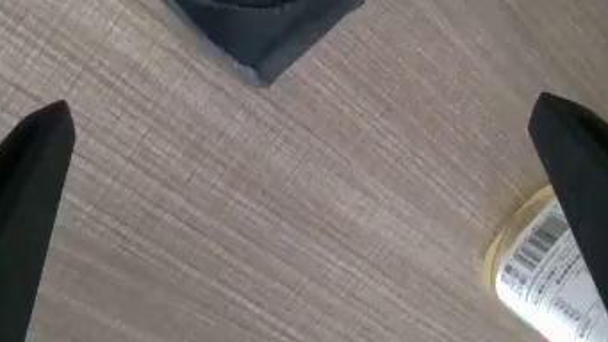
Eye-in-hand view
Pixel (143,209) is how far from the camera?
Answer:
0.215 meters.
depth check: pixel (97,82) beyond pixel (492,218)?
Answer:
Nope.
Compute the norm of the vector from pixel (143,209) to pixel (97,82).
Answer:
0.050 meters.
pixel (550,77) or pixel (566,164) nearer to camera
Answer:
Pixel (566,164).
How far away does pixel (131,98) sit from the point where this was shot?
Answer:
0.203 meters.
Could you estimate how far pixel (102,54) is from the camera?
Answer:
0.196 meters.
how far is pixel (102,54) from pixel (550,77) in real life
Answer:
0.182 meters.
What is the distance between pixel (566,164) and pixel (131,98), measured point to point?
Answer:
0.143 meters.
